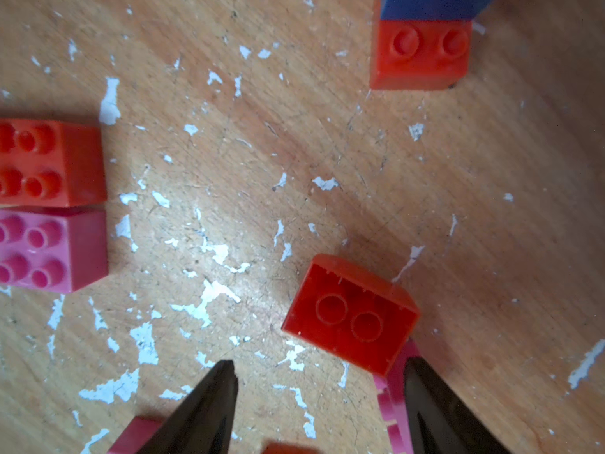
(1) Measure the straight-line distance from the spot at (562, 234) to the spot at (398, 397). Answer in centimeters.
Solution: 10.2 cm
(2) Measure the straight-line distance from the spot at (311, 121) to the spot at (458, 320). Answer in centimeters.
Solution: 11.4 cm
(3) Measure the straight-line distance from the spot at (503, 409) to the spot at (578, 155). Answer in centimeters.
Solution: 12.2 cm
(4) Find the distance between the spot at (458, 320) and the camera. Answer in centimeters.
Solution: 12.5 cm
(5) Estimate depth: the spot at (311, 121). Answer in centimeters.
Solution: 11.5 cm
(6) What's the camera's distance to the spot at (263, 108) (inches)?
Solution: 4.6 in
